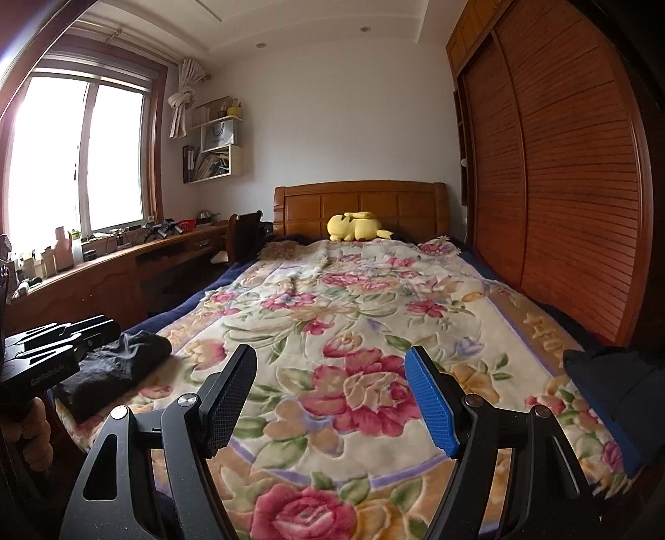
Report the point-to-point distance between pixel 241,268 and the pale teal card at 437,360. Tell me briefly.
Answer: I can't tell, because I don't see any pale teal card.
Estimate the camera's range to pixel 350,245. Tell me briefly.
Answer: Pixel 350,245 lies at roughly 161.6 cm from the camera.
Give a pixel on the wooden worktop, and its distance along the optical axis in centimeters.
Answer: 125,254, 98.4 cm
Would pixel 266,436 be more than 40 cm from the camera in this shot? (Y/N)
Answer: N
